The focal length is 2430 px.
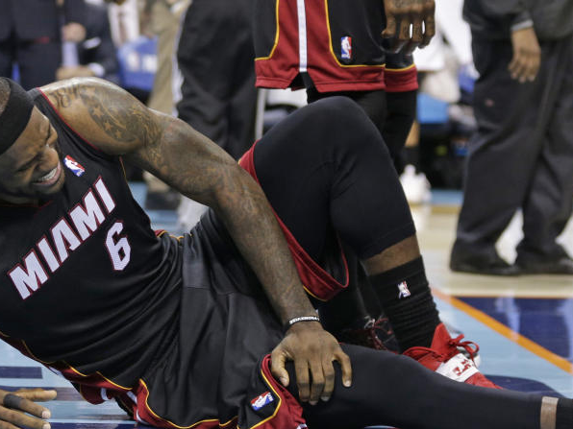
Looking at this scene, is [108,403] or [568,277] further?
[568,277]

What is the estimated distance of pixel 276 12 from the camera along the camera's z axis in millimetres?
7281

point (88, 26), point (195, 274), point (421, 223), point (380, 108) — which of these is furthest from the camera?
point (88, 26)

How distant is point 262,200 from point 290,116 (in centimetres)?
29

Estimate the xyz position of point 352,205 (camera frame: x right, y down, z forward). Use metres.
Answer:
(0.16, -0.02, 5.92)

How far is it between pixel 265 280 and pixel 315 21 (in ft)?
5.17

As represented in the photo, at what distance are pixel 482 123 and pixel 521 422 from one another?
7002mm

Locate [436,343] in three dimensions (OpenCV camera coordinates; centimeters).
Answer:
(37, 32, 600)

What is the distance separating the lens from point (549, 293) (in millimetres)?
10951

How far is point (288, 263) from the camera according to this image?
228 inches

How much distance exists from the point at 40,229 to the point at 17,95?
427 mm

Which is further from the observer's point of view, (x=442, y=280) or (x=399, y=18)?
(x=442, y=280)

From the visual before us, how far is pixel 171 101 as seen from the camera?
20196mm

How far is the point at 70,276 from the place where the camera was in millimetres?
5392

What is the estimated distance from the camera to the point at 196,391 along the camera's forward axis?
570cm

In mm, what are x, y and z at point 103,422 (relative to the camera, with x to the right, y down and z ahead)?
(-447, 510, 5935)

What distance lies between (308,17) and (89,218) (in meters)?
1.89

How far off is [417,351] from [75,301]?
38.9 inches

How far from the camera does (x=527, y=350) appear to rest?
816 centimetres

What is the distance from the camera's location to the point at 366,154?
19.5 ft

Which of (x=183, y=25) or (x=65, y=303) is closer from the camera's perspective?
(x=65, y=303)

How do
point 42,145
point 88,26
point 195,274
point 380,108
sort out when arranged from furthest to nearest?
point 88,26 > point 380,108 > point 195,274 > point 42,145

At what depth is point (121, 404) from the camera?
19.5 ft
